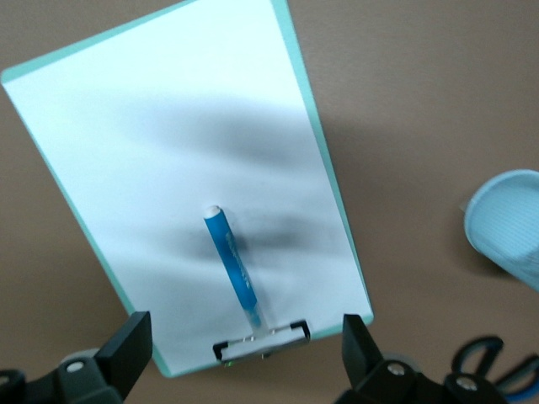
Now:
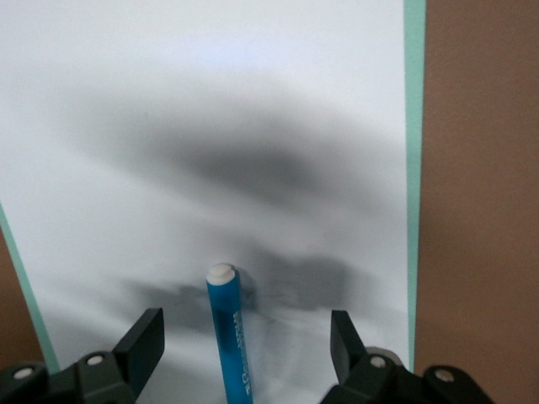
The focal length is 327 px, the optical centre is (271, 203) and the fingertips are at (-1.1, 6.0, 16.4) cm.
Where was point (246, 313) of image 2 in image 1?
[235, 235]
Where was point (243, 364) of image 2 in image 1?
[240, 268]
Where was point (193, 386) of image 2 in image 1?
[214, 292]
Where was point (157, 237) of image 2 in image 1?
[169, 196]
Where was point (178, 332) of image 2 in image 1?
[195, 256]
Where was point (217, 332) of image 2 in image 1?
[218, 250]
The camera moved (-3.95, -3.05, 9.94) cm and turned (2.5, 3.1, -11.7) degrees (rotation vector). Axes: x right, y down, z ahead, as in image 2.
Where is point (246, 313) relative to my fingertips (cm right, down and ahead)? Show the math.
Match in image 1: (235, 235)
Lens distortion: small
Corrected for the turn = (235, 235) rotated by (-2.5, -3.1, 11.7) degrees = (210, 240)
Parallax in y = 240 - 313 = -73 px
Pixels from centre = 240 - 203 = 37 px
Depth = (focal length * move down - pixels from centre * move ahead) / parallax = (327 * (-3.05) - 37 * 9.94) / (-73) = (-997.35 - 367.78) / (-73) = -1365.13 / (-73) = 18.7 cm
Right of the camera = (x - centre x) * depth / focal length = (246 - 271) * 18.7 / 327 = -1.4 cm
Down from the camera = (y - centre y) * depth / focal length = (313 - 203) * 18.7 / 327 = 6.3 cm
Offset = (right, down, depth) - fingertips = (-1.4, 6.3, 18.7) - (-1.1, 6.0, 16.4) = (-0.3, 0.3, 2.3) cm
Between the fingers? no
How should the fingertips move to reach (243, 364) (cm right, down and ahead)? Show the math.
Match in image 1: (240, 268)
Lens distortion: small
Corrected for the turn = (240, 268) rotated by (-2.5, -3.1, 11.7) degrees = (208, 274)
Parallax in y = 274 - 364 = -90 px
Pixels from centre = 274 - 203 = 71 px
Depth = (focal length * move down - pixels from centre * move ahead) / parallax = (327 * (-3.05) - 71 * 9.94) / (-90) = (-997.35 - 705.74) / (-90) = -1703.09 / (-90) = 18.9 cm
Right of the camera = (x - centre x) * depth / focal length = (243 - 271) * 18.9 / 327 = -1.6 cm
Down from the camera = (y - centre y) * depth / focal length = (364 - 203) * 18.9 / 327 = 9.3 cm
Offset = (right, down, depth) - fingertips = (-1.6, 9.3, 18.9) - (-1.1, 6.0, 16.4) = (-0.5, 3.3, 2.5) cm
Between the fingers? no
